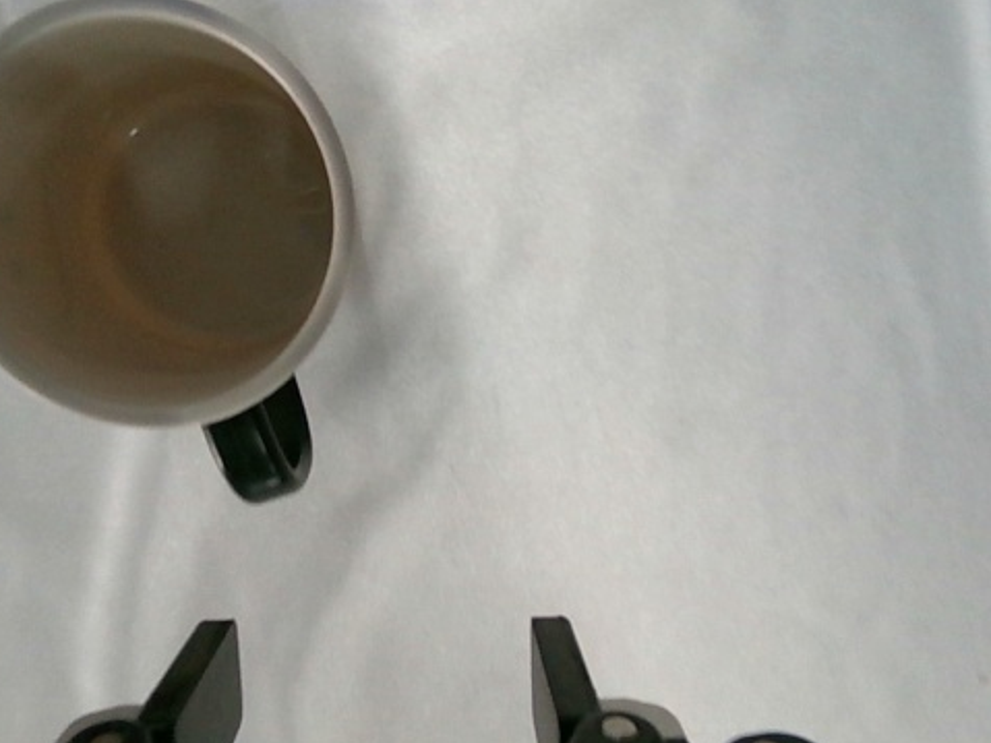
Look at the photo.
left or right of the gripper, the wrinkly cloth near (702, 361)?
Right, as far as I can tell.

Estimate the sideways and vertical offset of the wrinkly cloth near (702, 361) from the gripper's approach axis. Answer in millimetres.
You'd move 102mm to the right and 46mm up.

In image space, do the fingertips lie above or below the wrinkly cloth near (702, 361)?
The fingertips appear below the wrinkly cloth near (702, 361) in the camera image.

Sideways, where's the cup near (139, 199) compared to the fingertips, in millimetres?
My estimate is 82mm to the left.

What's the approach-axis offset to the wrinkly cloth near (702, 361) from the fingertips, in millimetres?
112mm along the approach axis.

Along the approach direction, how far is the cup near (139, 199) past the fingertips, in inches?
4in or so.

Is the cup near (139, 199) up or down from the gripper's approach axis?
Go up.

